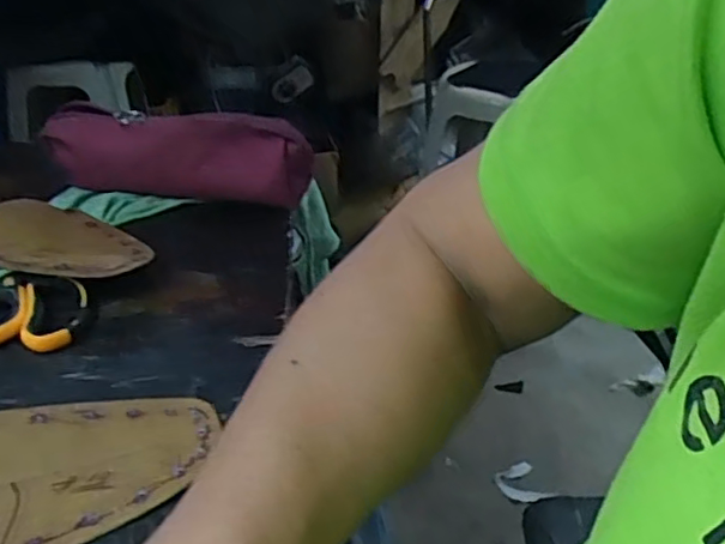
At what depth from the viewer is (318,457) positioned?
249mm

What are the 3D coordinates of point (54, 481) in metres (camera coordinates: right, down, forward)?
(-0.151, 0.102, 0.349)

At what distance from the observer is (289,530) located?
9.10 inches

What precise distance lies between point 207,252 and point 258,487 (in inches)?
12.76

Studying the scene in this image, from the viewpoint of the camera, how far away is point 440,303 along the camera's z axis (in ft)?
0.956

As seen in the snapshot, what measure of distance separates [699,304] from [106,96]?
195.9 cm

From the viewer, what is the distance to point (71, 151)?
23.99 inches

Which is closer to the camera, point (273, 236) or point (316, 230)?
point (273, 236)

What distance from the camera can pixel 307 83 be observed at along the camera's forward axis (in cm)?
152.2

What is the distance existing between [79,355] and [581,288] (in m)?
0.311

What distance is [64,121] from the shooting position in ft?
1.990

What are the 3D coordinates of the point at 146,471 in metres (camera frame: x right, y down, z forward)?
(-0.107, 0.099, 0.354)

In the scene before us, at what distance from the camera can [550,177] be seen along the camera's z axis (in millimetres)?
251

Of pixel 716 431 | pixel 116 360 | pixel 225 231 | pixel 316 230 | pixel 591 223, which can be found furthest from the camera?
pixel 316 230

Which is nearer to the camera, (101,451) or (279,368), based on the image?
(279,368)

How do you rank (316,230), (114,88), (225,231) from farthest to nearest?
(114,88)
(316,230)
(225,231)

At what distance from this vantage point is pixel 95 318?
462 mm

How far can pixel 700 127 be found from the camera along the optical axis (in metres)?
0.200

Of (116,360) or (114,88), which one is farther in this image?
(114,88)

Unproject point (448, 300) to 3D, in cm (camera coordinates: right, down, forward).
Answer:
(3.5, 1.1, 29.3)

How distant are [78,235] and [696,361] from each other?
1.552ft

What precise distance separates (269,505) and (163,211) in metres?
0.409

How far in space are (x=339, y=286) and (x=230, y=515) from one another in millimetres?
111
